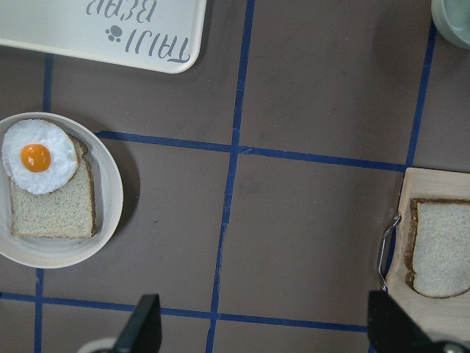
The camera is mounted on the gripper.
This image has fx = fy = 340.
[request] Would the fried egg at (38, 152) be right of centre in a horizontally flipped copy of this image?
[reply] yes
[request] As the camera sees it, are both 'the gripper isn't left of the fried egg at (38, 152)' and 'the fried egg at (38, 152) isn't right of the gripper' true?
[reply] yes
